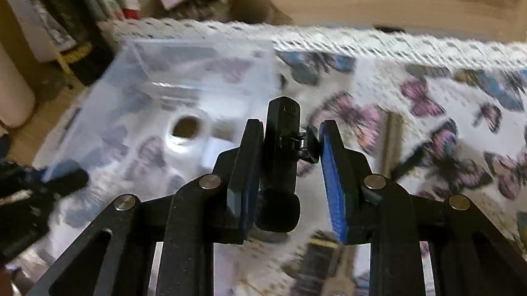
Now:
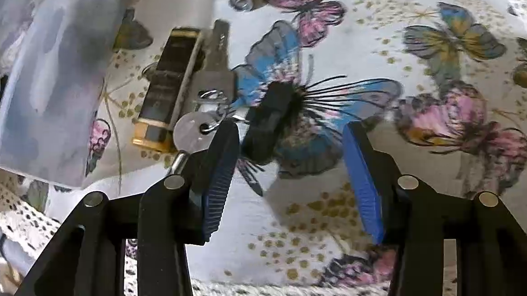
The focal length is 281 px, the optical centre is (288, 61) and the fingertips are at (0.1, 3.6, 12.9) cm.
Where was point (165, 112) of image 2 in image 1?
out of view
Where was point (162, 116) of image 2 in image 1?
out of view
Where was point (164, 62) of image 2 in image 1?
[308, 268]
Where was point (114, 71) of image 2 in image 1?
[251, 261]
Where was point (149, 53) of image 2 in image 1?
[286, 249]
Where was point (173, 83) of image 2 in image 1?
[317, 287]
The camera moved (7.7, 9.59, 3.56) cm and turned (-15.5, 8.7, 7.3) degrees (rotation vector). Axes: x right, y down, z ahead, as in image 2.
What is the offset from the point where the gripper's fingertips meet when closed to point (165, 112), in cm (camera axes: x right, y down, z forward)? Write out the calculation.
In image 1: out of view, so can't triangulate
Depth ≈ 13.9 cm
Right of the camera ≈ -6.6 cm
Down from the camera ≈ 2.7 cm
From the fingertips = (right, down, depth) - fingertips = (-6.6, 2.7, 13.9) - (0.1, 3.6, 12.9) = (-6.7, -0.9, 1.0) cm
Would the fingertips close on that exact spot? no
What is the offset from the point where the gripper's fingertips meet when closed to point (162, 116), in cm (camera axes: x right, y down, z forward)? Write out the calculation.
In image 1: out of view, so can't triangulate
Depth ≈ 13.8 cm
Right of the camera ≈ -6.8 cm
Down from the camera ≈ 3.0 cm
From the fingertips = (right, down, depth) - fingertips = (-6.8, 3.0, 13.8) - (0.1, 3.6, 12.9) = (-6.9, -0.6, 0.9) cm
Would the fingertips close on that exact spot? no
